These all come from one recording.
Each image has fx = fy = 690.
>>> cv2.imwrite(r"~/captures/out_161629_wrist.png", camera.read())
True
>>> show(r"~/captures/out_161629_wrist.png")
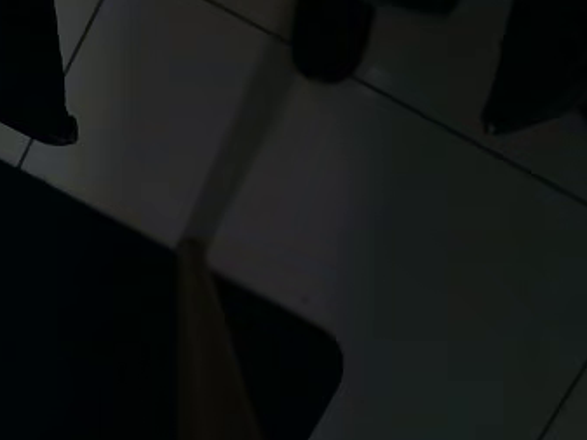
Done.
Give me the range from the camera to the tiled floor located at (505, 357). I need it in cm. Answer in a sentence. The camera is 70.2 centimeters from the tiled floor located at (505, 357).
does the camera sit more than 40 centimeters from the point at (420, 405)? Yes.
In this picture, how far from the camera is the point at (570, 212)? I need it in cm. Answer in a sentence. It's about 68.0 centimeters away.
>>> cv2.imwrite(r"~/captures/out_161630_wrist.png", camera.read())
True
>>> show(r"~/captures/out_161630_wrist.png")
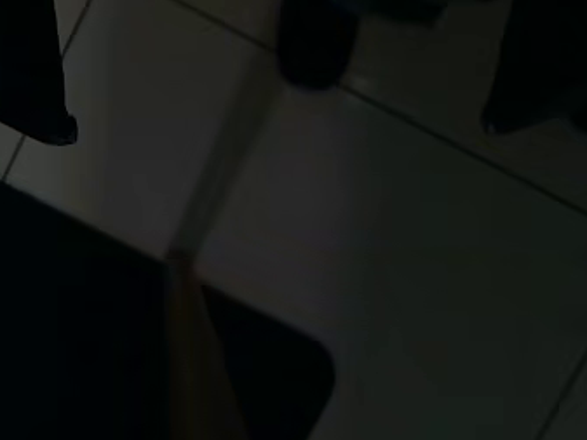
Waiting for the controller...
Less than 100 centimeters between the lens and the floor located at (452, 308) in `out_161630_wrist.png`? Yes.
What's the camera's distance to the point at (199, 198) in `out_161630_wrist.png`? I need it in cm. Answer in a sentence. Its depth is about 66.4 centimeters.
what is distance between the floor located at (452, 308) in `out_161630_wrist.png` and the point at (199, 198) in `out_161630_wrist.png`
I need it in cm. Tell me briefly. Just about 26.8 centimeters.
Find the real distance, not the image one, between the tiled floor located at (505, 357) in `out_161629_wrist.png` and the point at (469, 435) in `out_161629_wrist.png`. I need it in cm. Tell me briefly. Close to 8.9 centimeters.
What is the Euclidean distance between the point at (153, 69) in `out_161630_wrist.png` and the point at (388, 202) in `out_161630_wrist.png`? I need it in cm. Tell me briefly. Approximately 25.9 centimeters.
